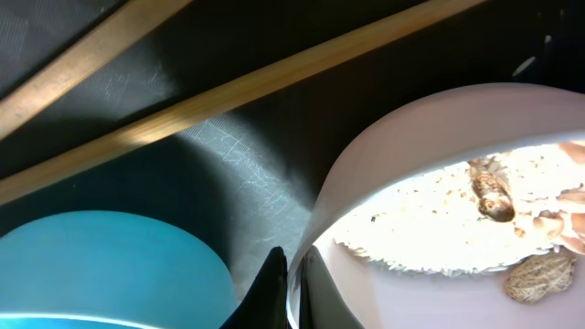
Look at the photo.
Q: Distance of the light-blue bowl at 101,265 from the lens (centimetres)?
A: 9 centimetres.
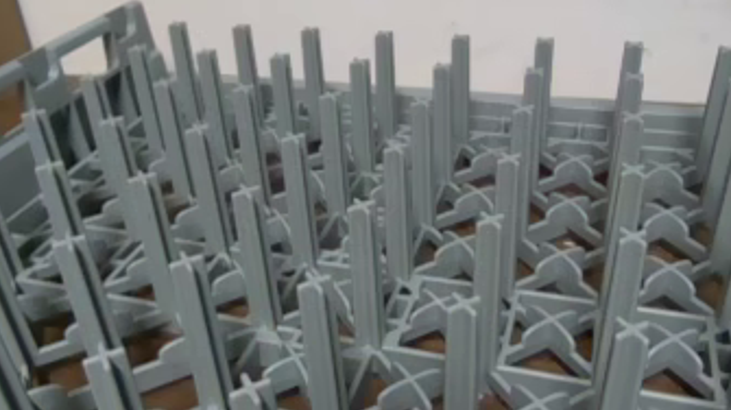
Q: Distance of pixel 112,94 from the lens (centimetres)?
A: 54 centimetres.
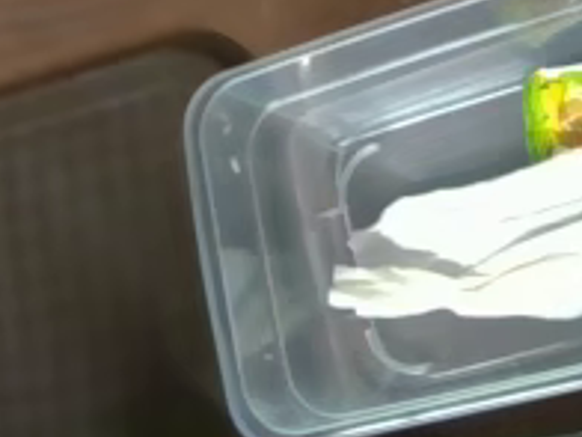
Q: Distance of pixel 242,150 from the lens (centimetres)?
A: 37 centimetres.
